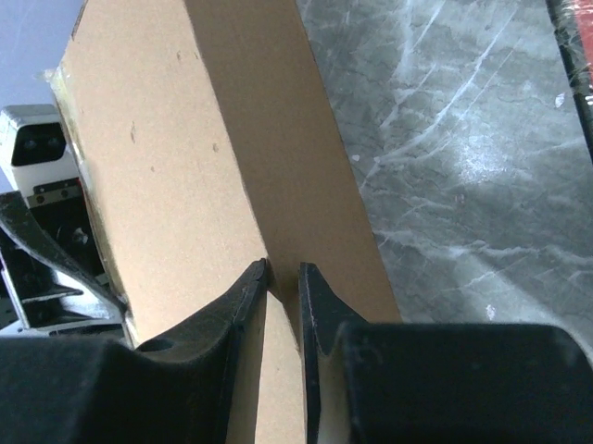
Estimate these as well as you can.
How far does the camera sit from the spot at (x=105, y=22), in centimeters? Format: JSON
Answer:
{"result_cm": 21.6}
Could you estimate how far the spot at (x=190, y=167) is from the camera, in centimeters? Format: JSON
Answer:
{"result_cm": 18.5}
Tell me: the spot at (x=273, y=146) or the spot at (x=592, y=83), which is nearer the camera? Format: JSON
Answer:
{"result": "spot at (x=592, y=83)"}
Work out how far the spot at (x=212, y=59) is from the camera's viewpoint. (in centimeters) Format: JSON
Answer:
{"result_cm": 15.4}
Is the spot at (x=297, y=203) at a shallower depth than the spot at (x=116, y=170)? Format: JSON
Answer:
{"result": true}
